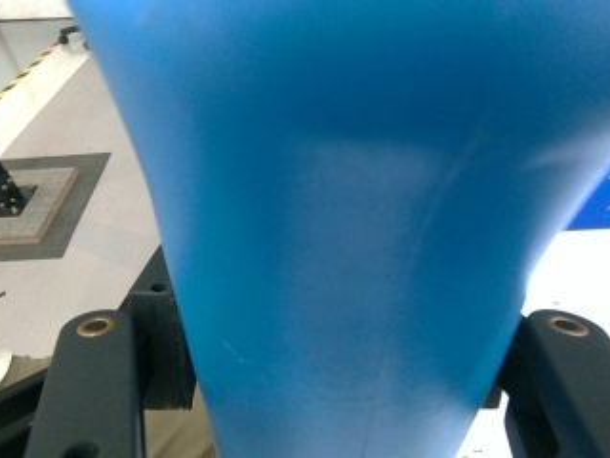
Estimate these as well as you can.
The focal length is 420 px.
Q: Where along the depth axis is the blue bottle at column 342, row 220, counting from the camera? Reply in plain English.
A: I'd estimate 4.5 cm.
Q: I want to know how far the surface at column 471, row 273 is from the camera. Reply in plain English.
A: 5.2 cm from the camera.
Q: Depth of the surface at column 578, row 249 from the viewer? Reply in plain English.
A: Roughly 39.2 cm from the viewpoint.
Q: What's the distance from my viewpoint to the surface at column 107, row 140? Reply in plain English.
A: About 176.5 cm from the camera.
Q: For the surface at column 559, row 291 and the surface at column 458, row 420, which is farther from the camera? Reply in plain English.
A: The surface at column 559, row 291, by depth.
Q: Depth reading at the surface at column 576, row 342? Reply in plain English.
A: Looks like 7.2 cm.
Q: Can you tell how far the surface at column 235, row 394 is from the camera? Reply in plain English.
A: The camera is 7.0 cm from the surface at column 235, row 394.
